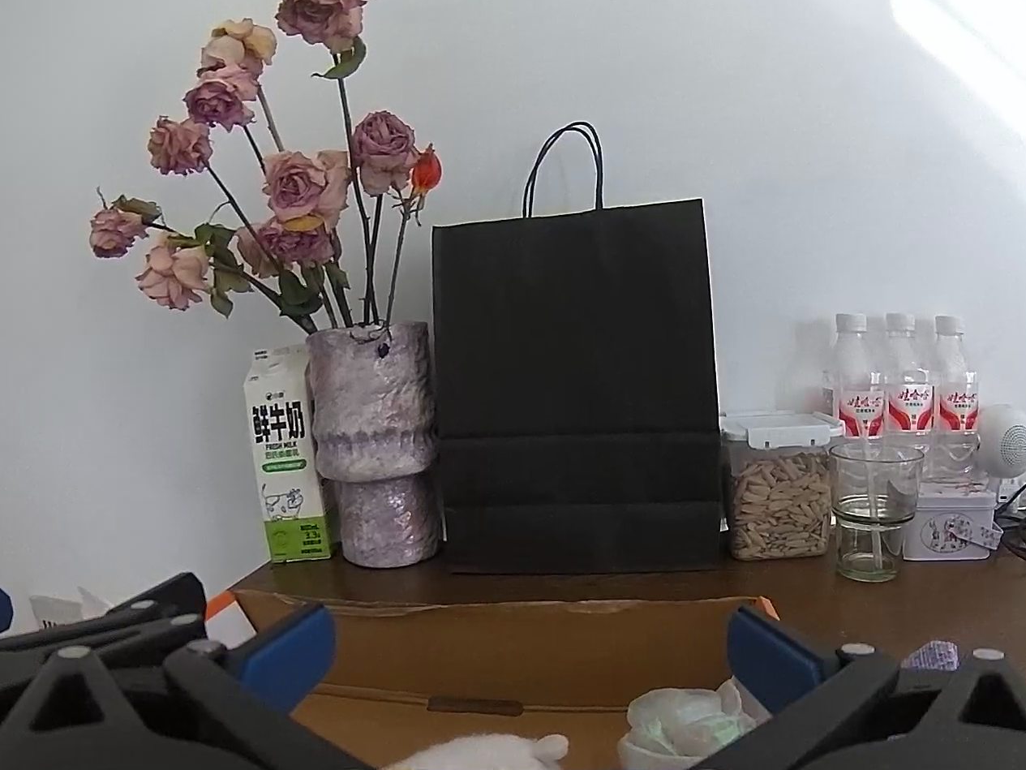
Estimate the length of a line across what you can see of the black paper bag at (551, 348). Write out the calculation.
Real size ≈ 24.7 cm
Edge pixels: (435, 354), (712, 342)
Size in the image = √((712 − 435)² + (354 − 342)²) = 277 px
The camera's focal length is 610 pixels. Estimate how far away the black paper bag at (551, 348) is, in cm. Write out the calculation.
Distance = focal length × real size / size in the image = 610 × 24.7 / 277 = 54.4 cm
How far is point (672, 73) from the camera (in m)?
0.541
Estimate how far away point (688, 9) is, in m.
0.518
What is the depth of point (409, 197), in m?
0.410
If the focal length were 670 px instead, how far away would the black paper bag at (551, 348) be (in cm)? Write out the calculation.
Distance = focal length × real size / size in the image = 670 × 24.7 / 277 = 59.7 cm
